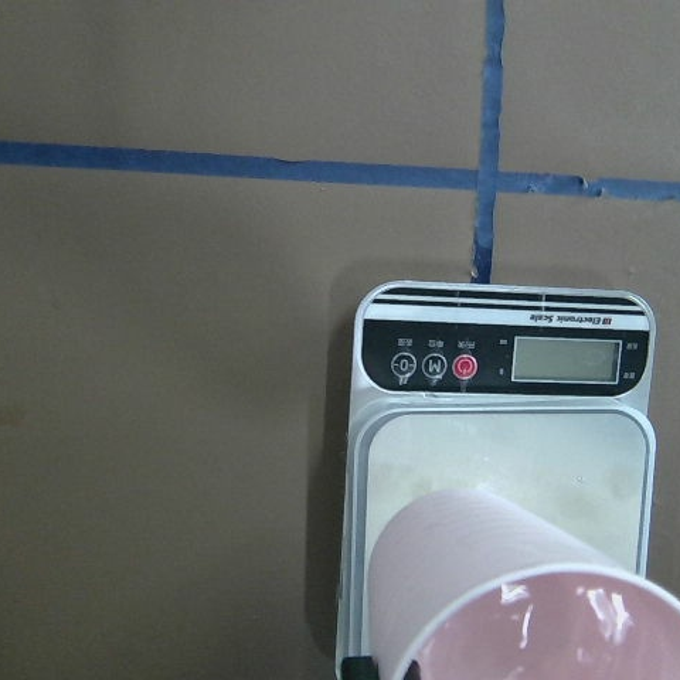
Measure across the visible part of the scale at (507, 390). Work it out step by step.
Physical span ≈ 14.6 cm
Edge pixels: (347, 478), (650, 493)
Span in the image = sqrt((650 - 347)^2 + (493 - 478)^2) = 303 px
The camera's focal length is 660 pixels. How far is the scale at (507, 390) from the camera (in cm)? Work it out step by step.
Distance from the camera = focal length * physical span / span in the image = 660 * 14.6 / 303 = 31.8 cm
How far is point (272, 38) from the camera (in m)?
0.299
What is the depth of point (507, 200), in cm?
32.3
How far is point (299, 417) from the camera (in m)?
0.321
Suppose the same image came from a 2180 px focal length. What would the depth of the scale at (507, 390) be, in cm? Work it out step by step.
Distance from the camera = focal length * physical span / span in the image = 2180 * 14.6 / 303 = 105.0 cm
